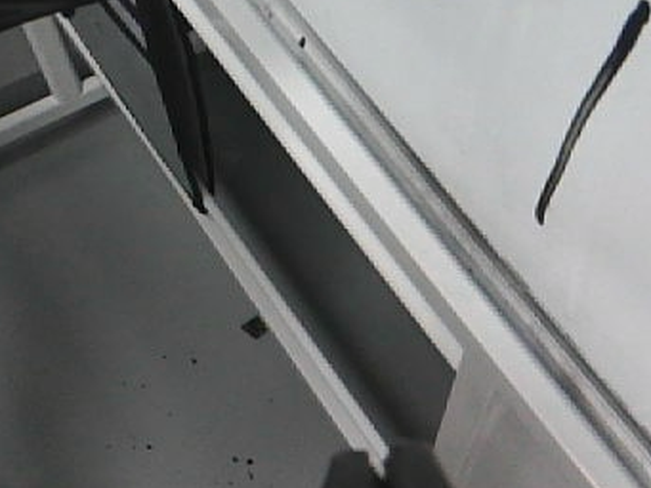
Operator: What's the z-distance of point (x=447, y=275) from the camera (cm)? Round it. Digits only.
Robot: 35
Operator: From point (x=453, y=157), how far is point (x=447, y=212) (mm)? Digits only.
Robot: 28
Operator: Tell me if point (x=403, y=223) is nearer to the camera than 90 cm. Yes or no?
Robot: yes
